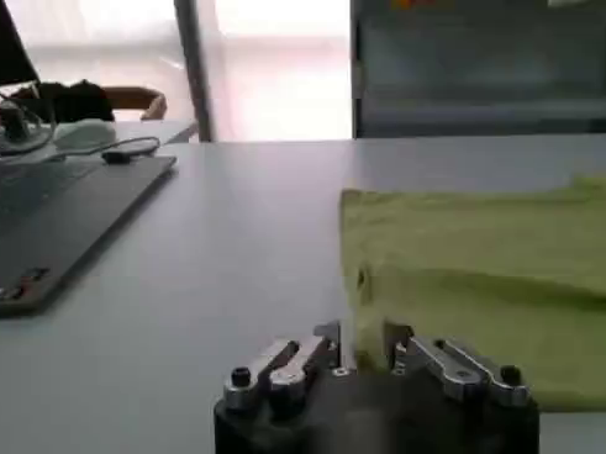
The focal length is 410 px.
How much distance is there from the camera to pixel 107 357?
270mm

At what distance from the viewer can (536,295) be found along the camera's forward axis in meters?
0.264

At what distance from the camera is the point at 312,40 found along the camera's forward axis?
165.9cm

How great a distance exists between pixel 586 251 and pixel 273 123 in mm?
1637

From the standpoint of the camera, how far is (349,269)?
13.01 inches

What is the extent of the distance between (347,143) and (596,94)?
1.072 metres

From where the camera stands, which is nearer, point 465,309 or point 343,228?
point 465,309

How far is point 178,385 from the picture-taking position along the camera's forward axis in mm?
243

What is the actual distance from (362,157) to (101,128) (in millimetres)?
501

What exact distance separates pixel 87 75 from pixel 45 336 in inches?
75.53

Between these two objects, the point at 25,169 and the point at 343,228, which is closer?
the point at 343,228

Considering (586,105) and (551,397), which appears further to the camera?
(586,105)

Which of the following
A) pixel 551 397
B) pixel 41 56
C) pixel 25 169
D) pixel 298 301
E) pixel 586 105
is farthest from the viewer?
pixel 41 56

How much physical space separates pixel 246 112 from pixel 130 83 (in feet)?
1.738

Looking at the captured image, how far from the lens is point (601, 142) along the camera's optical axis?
60.5cm

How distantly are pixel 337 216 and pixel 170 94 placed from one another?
167.8cm

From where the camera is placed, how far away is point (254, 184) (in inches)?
21.07

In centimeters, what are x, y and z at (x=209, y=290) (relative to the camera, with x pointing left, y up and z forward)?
(7.3, -5.0, 32.8)

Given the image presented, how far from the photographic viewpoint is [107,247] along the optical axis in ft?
1.337

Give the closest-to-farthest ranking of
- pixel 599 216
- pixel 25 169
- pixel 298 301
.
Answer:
1. pixel 298 301
2. pixel 599 216
3. pixel 25 169

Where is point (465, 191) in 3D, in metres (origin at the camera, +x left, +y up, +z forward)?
(-0.191, 0.041, 0.464)

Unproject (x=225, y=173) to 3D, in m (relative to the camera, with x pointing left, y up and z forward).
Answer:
(0.107, 0.075, 0.583)

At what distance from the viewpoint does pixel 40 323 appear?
0.307 metres
